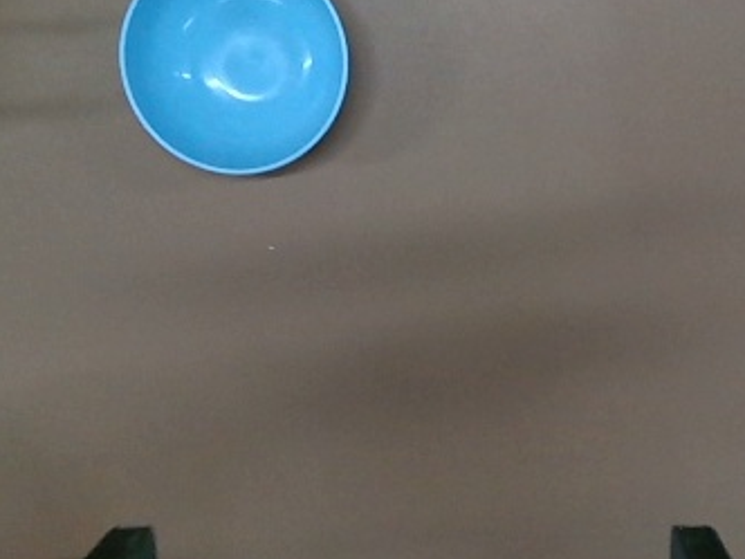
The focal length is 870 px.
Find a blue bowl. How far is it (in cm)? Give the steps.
Location: (232, 39)
Edges: (120, 59), (346, 59)
Apparent size = 346 − 120 = 226 px
Real size ≈ 13.5 cm
Distance from the camera = focal length × real size / apparent size = 870 × 13.5 / 226 = 52.0 cm
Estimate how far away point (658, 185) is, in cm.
58.8
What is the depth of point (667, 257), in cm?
59.7
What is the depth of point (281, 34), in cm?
55.0
